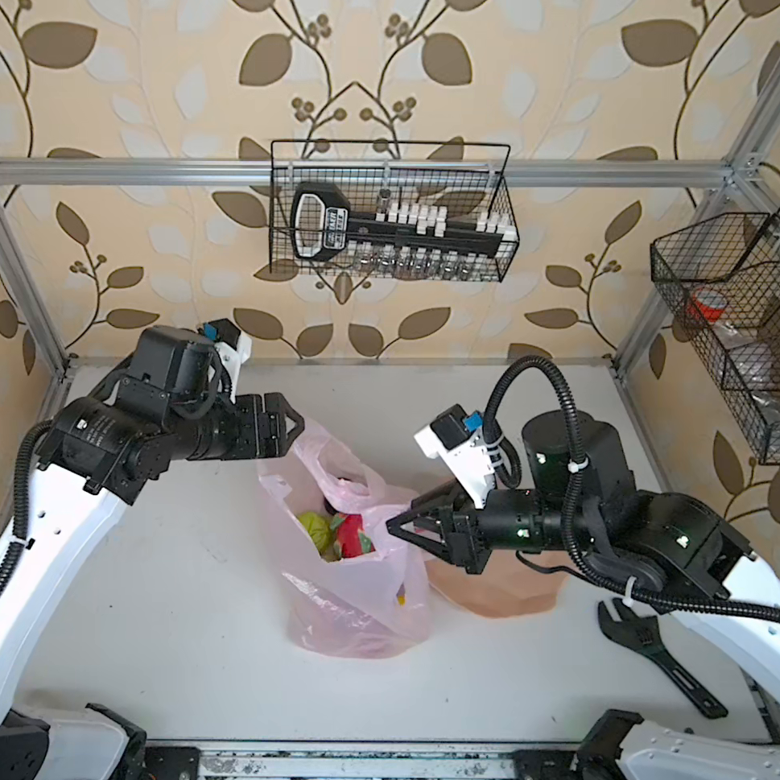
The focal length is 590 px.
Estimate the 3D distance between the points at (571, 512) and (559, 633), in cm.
49.4
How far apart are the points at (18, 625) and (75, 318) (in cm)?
88.2
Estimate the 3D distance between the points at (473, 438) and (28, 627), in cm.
39.2
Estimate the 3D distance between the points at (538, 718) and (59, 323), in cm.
109.1
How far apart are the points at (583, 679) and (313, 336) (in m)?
0.764
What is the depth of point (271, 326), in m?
1.189
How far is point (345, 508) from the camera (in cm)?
69.7
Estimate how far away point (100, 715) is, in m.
0.660
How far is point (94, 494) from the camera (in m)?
0.436
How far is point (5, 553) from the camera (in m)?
0.425
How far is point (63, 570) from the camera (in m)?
0.433
